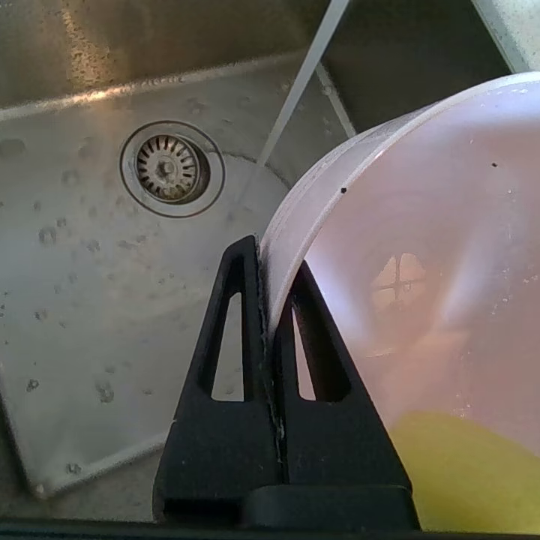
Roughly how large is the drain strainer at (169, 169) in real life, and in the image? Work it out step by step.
Physical size ~ 11.5 cm
Opposite edges: (121, 169), (223, 169)
Apparent size = 223 - 121 = 102 px
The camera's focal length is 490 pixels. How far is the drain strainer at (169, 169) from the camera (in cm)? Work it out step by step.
Depth = focal length * physical size / apparent size = 490 * 11.5 / 102 = 55.2 cm
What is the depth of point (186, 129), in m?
0.556
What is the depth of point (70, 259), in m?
0.484
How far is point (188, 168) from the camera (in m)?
0.545
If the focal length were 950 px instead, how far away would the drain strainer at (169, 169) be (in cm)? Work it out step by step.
Depth = focal length * physical size / apparent size = 950 * 11.5 / 102 = 107.1 cm
